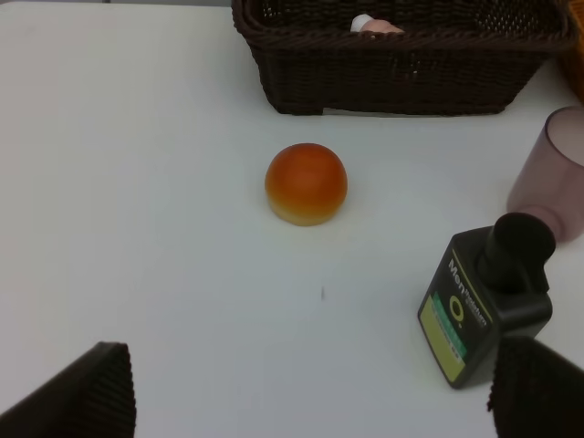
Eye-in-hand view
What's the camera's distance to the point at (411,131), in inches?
20.6in.
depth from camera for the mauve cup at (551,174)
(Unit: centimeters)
Around 39.2cm.
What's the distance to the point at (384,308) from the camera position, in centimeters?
It's roughly 41.0cm from the lens.
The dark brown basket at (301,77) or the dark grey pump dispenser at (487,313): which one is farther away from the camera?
My answer is the dark brown basket.
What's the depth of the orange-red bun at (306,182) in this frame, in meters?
Somewhere near 0.421m.
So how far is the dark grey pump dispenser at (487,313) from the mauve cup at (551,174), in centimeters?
13.9cm
